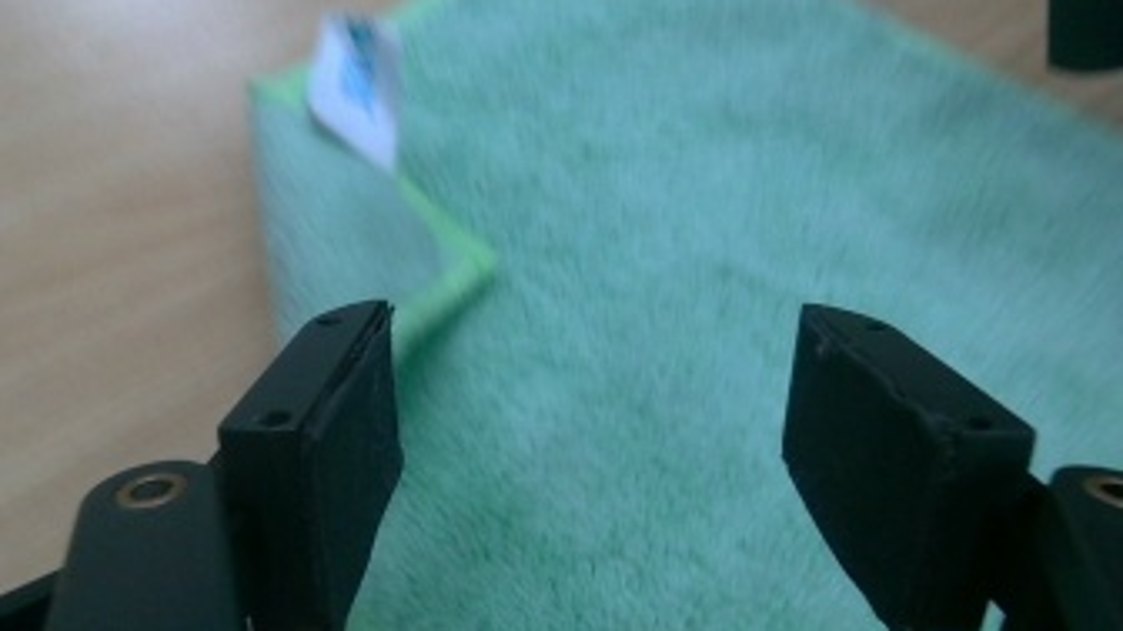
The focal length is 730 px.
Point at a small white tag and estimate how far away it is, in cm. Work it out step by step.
Location: (352, 75)
Edges: (309, 95), (399, 95)
Span in pixels = 399 - 309 = 90 px
Real span ≈ 2.3 cm
Distance from the camera = focal length × real span / span in pixels = 730 × 2.3 / 90 = 18.7 cm
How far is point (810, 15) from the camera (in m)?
0.25
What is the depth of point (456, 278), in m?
0.18
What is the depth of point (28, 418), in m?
0.15
